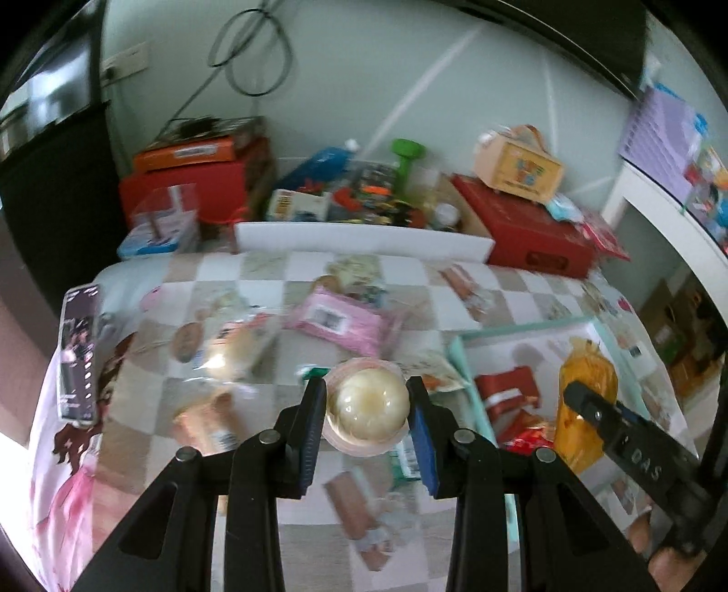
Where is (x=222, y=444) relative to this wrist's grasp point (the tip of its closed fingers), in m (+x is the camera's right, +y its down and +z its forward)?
(-0.107, 0.065, 0.047)

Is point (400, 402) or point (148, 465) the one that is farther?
point (148, 465)

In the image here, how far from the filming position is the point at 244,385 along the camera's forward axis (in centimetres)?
25.2

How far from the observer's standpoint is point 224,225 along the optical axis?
1.597 ft

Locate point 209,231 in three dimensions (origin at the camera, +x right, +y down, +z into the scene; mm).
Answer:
(-307, -164, 482)

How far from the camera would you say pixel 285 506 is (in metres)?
0.184

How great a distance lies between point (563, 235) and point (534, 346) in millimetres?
368

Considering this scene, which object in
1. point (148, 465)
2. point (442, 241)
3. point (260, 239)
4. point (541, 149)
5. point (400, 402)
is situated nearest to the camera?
point (400, 402)

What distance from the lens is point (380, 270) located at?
37.0 centimetres

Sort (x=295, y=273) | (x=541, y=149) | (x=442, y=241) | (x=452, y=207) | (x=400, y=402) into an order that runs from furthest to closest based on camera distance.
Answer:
1. (x=541, y=149)
2. (x=452, y=207)
3. (x=442, y=241)
4. (x=295, y=273)
5. (x=400, y=402)

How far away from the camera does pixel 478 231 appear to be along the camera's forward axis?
18.42 inches

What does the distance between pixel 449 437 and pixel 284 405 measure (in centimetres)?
19.9

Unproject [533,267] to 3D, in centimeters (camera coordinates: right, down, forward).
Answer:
(36.5, -9.7, 51.5)

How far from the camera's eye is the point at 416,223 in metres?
0.523

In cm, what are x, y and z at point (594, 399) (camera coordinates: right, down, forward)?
(14.4, 5.4, 12.3)

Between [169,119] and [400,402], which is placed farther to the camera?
[169,119]

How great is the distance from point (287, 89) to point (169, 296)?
0.497m

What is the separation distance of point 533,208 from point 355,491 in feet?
2.324

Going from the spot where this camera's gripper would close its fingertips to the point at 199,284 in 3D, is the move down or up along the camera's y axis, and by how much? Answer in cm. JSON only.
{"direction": "up", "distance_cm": 7.2}

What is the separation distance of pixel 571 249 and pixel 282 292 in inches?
24.38

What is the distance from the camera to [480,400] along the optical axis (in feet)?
0.791

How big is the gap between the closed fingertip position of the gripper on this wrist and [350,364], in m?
0.013

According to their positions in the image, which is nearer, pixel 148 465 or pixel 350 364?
pixel 350 364

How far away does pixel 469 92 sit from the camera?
18.22 inches

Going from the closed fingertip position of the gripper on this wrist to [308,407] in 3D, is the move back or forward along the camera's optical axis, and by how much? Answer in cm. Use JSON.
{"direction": "back", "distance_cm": 3.6}

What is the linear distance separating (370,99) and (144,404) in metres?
0.676

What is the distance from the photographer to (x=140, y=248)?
36.1 centimetres
